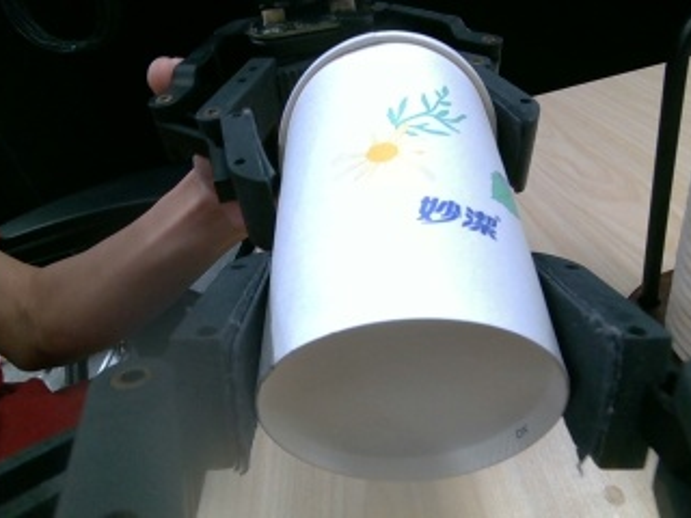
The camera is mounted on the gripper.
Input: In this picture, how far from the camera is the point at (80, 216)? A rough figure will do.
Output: 41 cm.
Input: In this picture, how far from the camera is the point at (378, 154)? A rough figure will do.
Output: 8 cm.
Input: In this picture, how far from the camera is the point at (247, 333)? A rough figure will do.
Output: 7 cm.
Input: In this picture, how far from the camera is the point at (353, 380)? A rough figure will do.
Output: 7 cm.
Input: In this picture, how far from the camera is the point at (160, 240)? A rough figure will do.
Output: 28 cm.
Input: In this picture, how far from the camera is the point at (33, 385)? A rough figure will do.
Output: 32 cm.
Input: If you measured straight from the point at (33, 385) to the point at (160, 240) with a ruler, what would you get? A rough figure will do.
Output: Roughly 15 cm in a straight line.
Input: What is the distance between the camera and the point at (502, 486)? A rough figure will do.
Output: It's 16 cm away.
